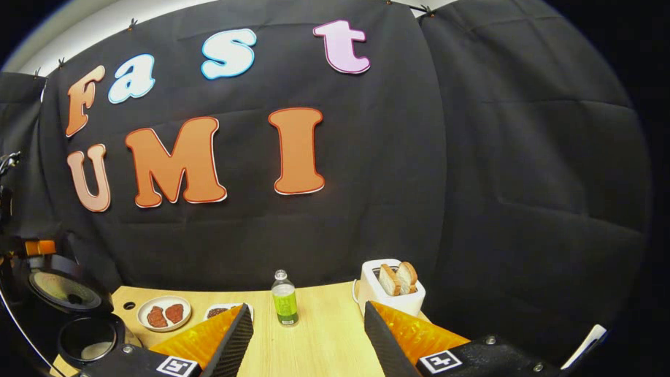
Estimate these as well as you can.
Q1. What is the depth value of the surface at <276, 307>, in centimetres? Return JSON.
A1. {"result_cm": 53}

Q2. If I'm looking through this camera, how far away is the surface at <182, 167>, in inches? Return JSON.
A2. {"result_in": 26}

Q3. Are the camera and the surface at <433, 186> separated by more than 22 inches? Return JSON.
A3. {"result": true}

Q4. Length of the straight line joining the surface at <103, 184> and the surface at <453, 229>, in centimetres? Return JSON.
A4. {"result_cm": 143}

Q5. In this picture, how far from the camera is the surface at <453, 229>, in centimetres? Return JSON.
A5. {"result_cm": 85}

